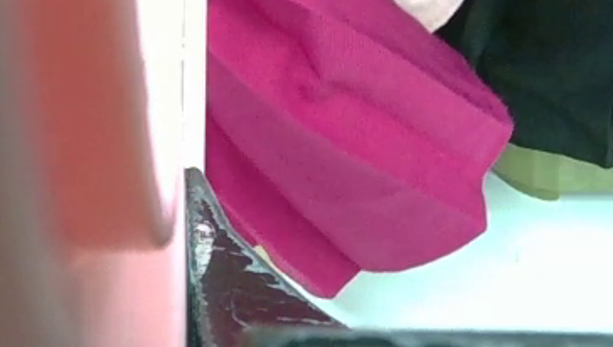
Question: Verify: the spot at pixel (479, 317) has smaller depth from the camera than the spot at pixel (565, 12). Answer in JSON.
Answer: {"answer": false}

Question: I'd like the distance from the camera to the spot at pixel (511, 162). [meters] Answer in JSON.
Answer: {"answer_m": 0.529}

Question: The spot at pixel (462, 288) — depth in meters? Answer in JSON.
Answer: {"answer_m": 0.530}

